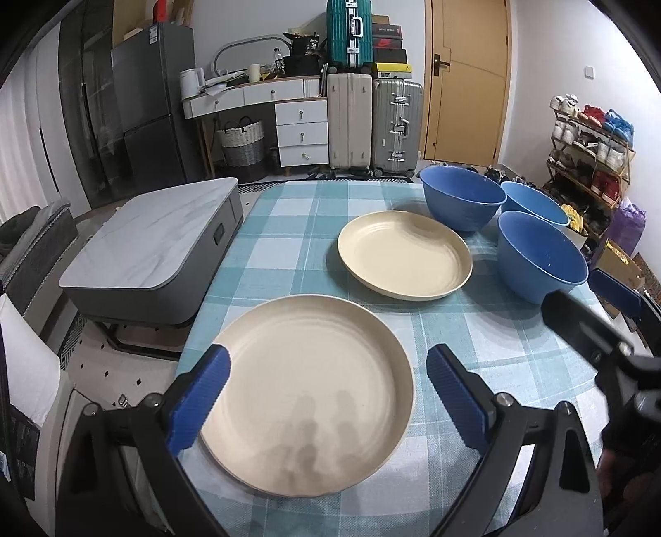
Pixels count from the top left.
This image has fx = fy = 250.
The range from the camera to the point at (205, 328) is 1 foot.
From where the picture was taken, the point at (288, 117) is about 5 feet away.
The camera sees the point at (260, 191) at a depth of 5 feet.
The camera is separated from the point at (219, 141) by 5 feet.
